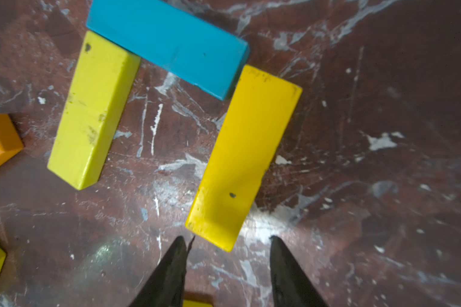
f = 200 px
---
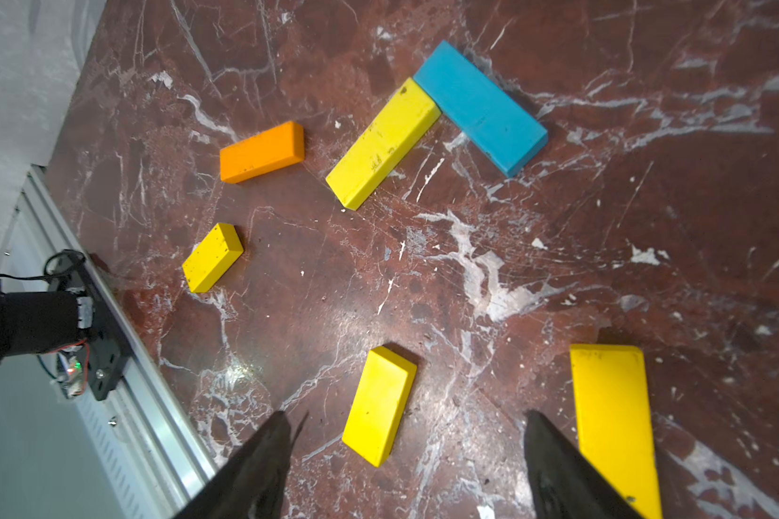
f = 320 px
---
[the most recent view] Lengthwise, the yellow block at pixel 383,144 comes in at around 3 inches.
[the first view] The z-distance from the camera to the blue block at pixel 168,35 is 4 inches.
